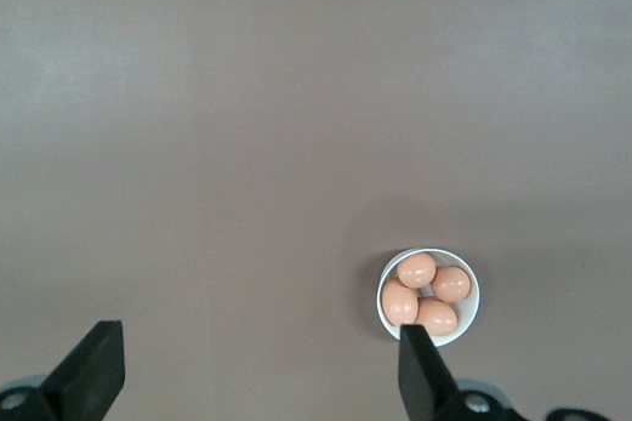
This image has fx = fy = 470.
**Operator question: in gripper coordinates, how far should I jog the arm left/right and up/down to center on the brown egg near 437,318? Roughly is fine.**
17 centimeters right, 15 centimeters down.

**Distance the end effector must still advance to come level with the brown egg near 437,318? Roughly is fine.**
About 34 centimeters.

